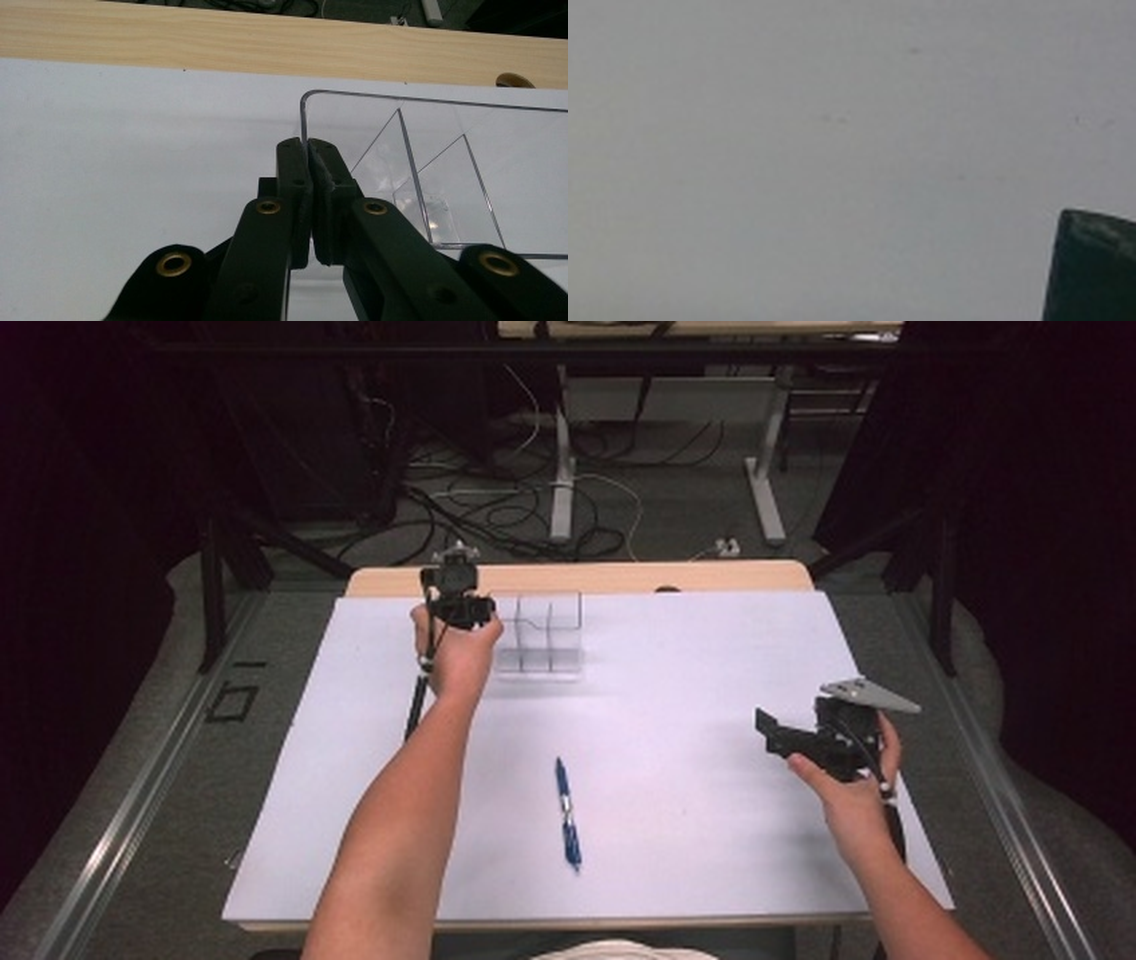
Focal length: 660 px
which is nearer, pixel [930, 124] or pixel [617, 253] -> pixel [617, 253]
Looking at this photo, what's the depth of pixel [872, 313] in centimetres? A rough figure will do. Number only. -> 19
For pixel [996, 223] and pixel [650, 316], whose distance to the camera is larger? -> pixel [996, 223]
What's the distance from my viewpoint to pixel [852, 154] in centimetres? A rough figure will do. Number only. -> 23
Distance of pixel [978, 52] from the lens in centimetres? A rough figure will do. Number only. -> 27
Distance, pixel [617, 253] to pixel [650, 316] in centimetres? A rough figure will do. Number only. -> 3
In three-dimensional space, how far apart are pixel [996, 223] and pixel [852, 154] in centimetres? A rough figure will do. Number only. -> 5
